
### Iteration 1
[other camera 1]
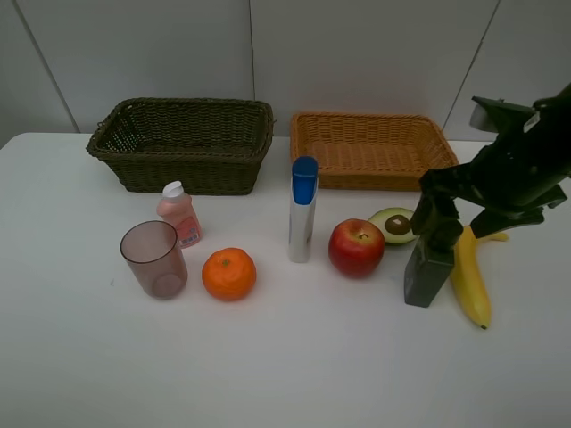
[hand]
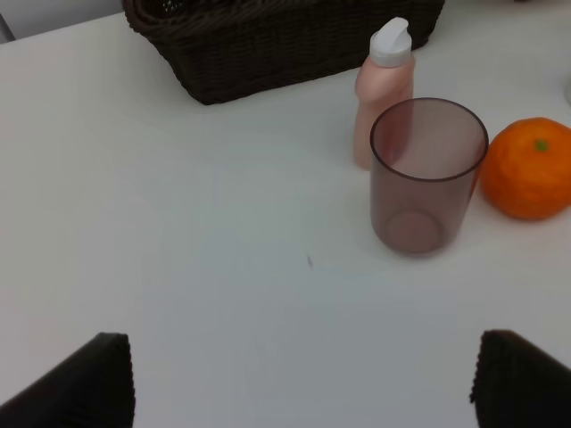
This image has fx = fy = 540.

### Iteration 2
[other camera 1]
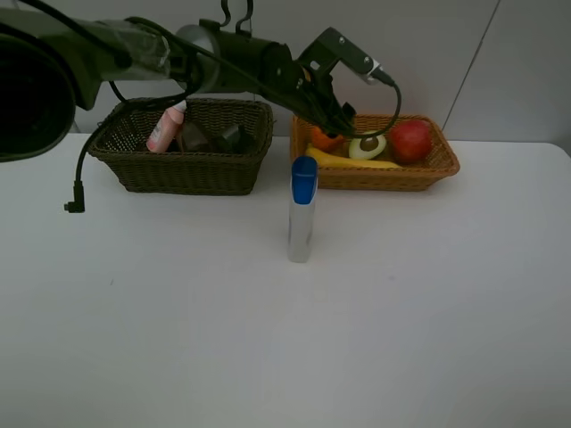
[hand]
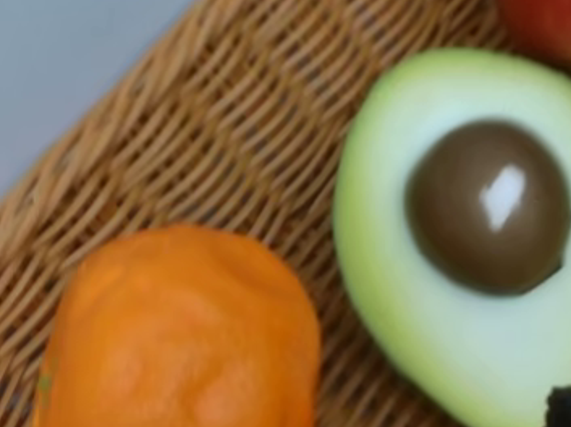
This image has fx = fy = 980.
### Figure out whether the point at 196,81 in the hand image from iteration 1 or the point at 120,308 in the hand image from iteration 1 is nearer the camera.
point at 120,308 in the hand image from iteration 1

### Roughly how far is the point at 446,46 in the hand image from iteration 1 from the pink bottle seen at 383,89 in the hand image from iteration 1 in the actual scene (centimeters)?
18.5

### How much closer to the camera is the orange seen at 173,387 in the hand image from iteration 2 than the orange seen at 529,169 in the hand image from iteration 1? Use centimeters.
20.8

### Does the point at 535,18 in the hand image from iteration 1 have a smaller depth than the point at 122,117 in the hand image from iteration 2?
No.

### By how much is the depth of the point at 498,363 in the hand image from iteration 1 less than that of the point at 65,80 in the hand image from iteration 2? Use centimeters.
12.2

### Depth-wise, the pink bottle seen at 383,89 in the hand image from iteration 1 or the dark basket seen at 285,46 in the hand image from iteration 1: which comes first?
pink bottle

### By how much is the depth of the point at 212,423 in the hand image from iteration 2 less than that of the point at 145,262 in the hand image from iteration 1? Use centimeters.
23.7

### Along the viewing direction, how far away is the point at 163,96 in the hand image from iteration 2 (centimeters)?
23.4

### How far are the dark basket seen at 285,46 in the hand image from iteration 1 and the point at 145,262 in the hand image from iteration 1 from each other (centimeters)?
22.2

